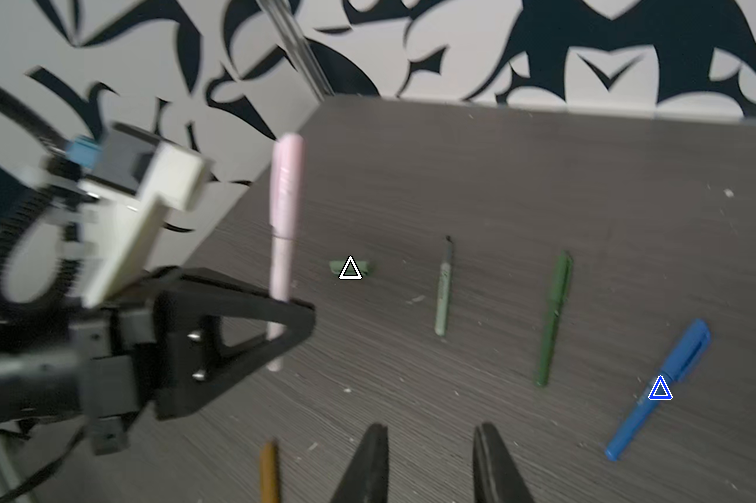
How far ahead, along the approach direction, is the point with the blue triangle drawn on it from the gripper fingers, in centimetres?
Approximately 16.8 cm.
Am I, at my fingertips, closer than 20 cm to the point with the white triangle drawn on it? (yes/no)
no
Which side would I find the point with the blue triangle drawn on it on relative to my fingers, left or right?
right
